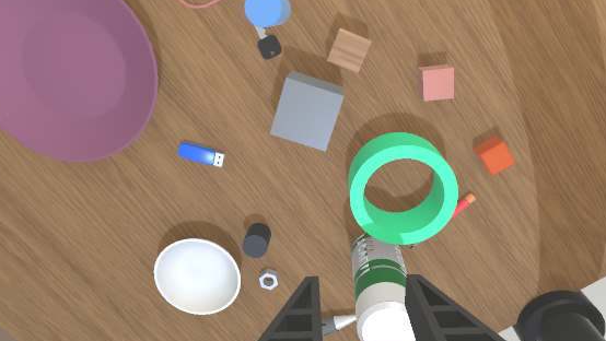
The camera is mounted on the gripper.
the block at 493,155 camera range (centimetres) = 42.4
range to the key at 267,44 (centimetres) = 42.6
the surface at 184,219 rearward offset from the can at 381,296 (centimetres) = 12.5
the cylinder at 266,8 depth (centimetres) = 34.4
closer one (the cube at 307,110, the surface at 147,253) = cube at 307,110
camera depth of the surface at 340,196 (centimetres) = 47.6
